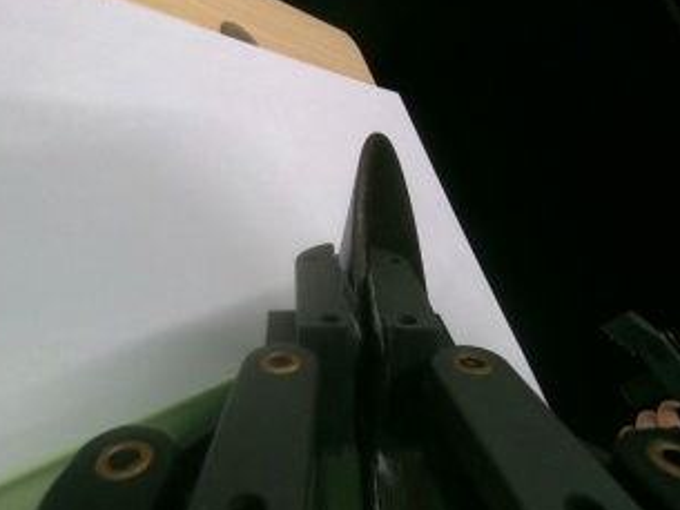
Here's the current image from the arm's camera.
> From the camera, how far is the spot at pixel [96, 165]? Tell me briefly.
From where the picture was taken, the spot at pixel [96, 165] is about 9.0 in away.
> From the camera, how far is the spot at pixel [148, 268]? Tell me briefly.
From where the picture was taken, the spot at pixel [148, 268] is about 9.0 in away.
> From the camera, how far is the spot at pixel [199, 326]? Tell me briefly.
From where the picture was taken, the spot at pixel [199, 326] is about 9.4 in away.
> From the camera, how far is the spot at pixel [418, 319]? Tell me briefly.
From where the picture was taken, the spot at pixel [418, 319] is about 3.2 in away.
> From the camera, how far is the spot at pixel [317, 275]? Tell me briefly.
From where the picture was taken, the spot at pixel [317, 275] is about 4.2 in away.
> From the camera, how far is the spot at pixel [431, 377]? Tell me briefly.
From where the picture was taken, the spot at pixel [431, 377] is about 2.8 in away.
